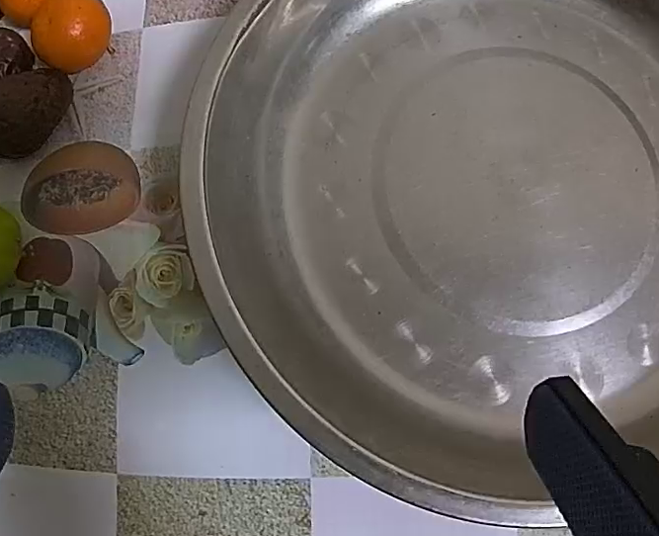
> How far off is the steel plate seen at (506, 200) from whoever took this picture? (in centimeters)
It's 21.0 centimeters away.
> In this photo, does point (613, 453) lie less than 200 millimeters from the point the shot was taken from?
Yes
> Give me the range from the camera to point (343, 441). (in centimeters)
That's 16.0 centimeters.
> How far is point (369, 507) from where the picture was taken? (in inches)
That's 7.2 inches.
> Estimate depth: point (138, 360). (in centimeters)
20.1 centimeters from the camera.
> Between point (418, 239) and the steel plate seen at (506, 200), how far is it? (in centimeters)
I get 3.6 centimeters.
